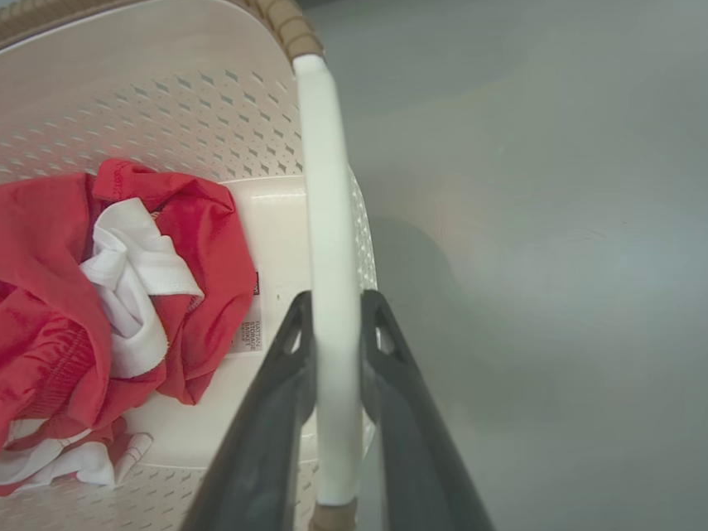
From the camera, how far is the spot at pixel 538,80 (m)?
approx. 0.286 m
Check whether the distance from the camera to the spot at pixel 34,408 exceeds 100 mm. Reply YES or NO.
YES
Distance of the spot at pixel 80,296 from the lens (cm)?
approx. 19.9 cm
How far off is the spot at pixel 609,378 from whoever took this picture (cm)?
approx. 24.5 cm
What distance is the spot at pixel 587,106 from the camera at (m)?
approx. 0.273 m
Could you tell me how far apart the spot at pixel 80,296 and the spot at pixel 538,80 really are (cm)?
approx. 30.8 cm
